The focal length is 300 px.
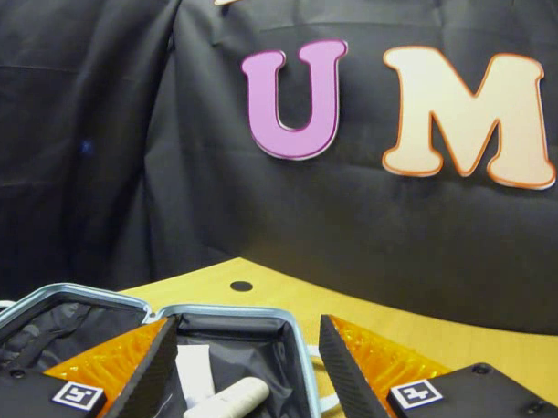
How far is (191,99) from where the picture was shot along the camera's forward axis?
2.774 feet

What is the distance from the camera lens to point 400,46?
53.7 cm

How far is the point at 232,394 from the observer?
0.29 m

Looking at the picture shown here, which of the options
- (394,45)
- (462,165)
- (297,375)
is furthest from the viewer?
(394,45)

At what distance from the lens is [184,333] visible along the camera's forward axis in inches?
16.92

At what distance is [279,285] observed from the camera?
2.227 feet

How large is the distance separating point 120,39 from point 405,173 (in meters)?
1.04

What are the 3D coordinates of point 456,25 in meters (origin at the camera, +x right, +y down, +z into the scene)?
(0.429, -0.472, 0.460)

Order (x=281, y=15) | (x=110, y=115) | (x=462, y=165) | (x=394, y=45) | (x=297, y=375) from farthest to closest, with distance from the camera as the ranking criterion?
(x=110, y=115), (x=281, y=15), (x=394, y=45), (x=462, y=165), (x=297, y=375)

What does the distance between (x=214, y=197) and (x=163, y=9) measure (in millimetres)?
912

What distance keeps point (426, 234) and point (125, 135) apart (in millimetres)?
939

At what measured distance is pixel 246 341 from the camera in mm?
436

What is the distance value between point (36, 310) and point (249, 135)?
0.69 meters

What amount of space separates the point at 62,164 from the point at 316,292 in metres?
0.88

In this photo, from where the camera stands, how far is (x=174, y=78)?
34.40 inches

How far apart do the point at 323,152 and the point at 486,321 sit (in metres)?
0.56

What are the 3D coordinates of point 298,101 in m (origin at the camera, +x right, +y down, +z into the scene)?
(0.051, -0.295, 0.668)

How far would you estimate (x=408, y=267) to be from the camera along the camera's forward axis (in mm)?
556

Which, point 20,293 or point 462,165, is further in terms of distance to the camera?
point 20,293

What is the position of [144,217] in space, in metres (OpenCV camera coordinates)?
(-0.455, 0.037, 0.921)

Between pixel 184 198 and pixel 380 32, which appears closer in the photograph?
pixel 380 32

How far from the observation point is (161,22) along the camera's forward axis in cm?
85.2

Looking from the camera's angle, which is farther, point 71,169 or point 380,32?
point 71,169
